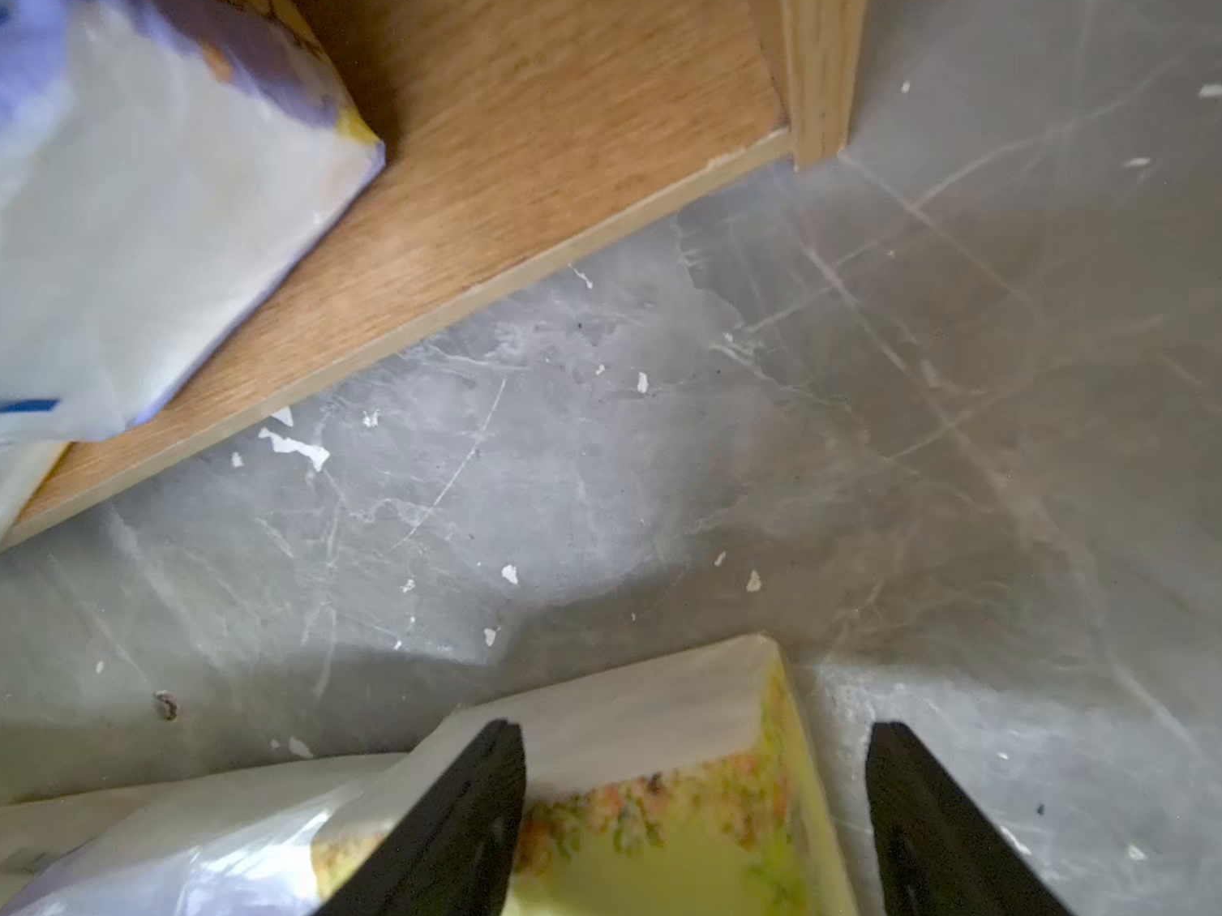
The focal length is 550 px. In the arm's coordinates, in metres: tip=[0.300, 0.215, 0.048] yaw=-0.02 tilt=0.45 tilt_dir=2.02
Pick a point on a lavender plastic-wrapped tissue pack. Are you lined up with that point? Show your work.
Lavender plastic-wrapped tissue pack: pixel (131, 138)
Spot straight below the gripper: (689, 751)
Error right in the picture ≈ -0.081 m
Error up in the picture ≈ 0.093 m
Picture right, in the arm's axes = (cos(yaw), sin(yaw)) = (cos(-0.02), sin(-0.02)) = (1.000, -0.020)
Picture up, in the arm's axes = (-sin(yaw), cos(yaw)) = (0.020, 1.000)
Move = error right × picture right + error up × picture up = -0.081 × (1.000, -0.020) + 0.093 × (0.020, 1.000) = (-0.079, 0.095) m
Target = tip + move = (0.300, 0.215) + (-0.079, 0.095) = (0.221, 0.310) m
Length of the move = √((-0.079)² + 0.095²) = 0.124 m
Lined up (within 0.02 m)? 0.124 ≥ 0.02, so no
